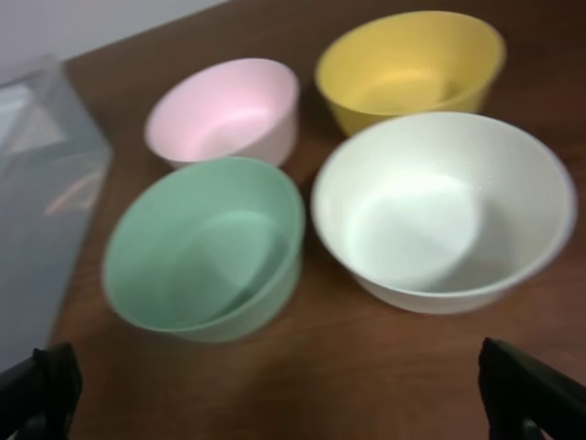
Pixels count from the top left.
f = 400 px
which of the point at x=131, y=220 and the point at x=578, y=48 does the camera see from farther away
[A] the point at x=578, y=48
[B] the point at x=131, y=220
A
Could you work out the distance between the point at x=32, y=234 and the point at x=496, y=363?
[A] 18.3cm
[B] 28.2cm
B
What distance separates the point at x=496, y=363 from the camera?
[A] 4.0cm
[B] 9.0cm
[C] 6.0cm
B
Q: distance between the point at x=480, y=213 and the point at x=578, y=48?
[A] 32.4cm
[B] 18.1cm
B
Tell me which of the point at x=479, y=78 and the point at x=480, y=213 sits nearer to the lens.
[A] the point at x=479, y=78
[B] the point at x=480, y=213
B
What is the distance between the camera and the point at x=346, y=154?
[A] 36.2cm
[B] 23.5cm
B
